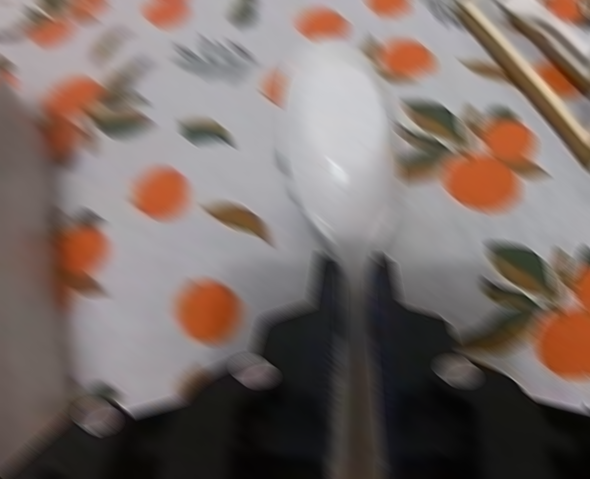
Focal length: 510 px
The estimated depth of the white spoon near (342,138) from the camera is 5.9 in.
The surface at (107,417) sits 3.0 in from the camera.
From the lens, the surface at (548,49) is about 7.9 in away.
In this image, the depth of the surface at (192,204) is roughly 7.2 in.
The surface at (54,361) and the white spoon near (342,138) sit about 4.6 in from each other.
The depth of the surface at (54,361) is 5.9 in.
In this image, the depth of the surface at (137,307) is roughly 6.6 in.
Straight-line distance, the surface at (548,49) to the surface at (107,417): 8.8 in.
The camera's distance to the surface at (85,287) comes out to 6.7 in.
